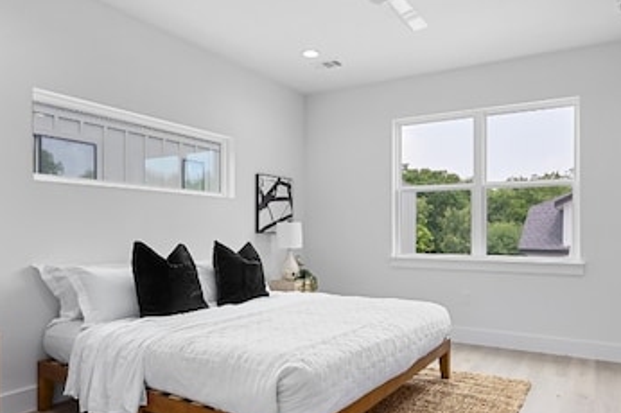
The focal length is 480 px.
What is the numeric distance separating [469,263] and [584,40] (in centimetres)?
221

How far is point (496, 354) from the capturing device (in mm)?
4122

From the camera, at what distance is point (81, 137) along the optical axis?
359cm

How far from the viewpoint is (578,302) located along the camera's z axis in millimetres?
4036

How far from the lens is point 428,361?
3.05 metres

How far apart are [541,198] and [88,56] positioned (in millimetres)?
3955

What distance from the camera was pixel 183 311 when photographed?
3138 millimetres

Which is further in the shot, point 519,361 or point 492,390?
point 519,361

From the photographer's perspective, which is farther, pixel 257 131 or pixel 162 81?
pixel 257 131

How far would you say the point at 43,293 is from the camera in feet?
10.3

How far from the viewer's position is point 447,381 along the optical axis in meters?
3.35

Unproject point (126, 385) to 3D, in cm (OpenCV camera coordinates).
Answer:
(-94, 93, 247)

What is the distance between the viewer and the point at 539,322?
4.20 metres

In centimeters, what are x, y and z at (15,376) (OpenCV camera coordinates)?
(-181, 106, 301)

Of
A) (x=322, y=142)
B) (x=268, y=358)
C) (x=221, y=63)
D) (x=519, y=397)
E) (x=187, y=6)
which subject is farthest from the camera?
(x=322, y=142)

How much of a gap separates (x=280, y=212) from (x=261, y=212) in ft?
1.12

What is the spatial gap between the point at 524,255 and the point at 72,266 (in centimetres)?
378

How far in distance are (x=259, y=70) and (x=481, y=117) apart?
7.53 ft

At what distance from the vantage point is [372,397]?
2.39m

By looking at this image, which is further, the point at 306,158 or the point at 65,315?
the point at 306,158

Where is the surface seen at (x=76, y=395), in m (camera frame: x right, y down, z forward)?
(-1.32, 1.09, 2.74)

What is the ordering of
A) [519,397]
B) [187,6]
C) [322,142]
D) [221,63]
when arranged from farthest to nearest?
[322,142] → [221,63] → [187,6] → [519,397]

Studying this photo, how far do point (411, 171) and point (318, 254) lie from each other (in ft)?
4.75
